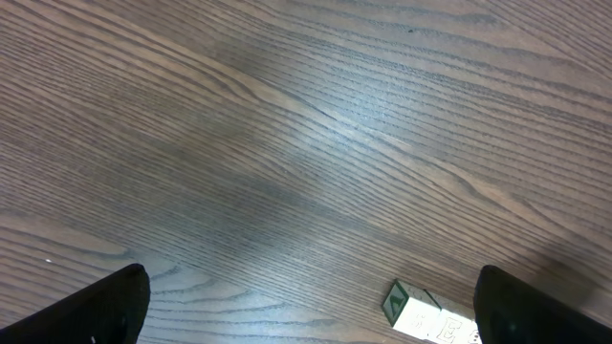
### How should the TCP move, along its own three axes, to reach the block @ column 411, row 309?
83 millimetres right; 132 millimetres down; 101 millimetres forward

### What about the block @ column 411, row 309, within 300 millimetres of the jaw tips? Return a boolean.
True

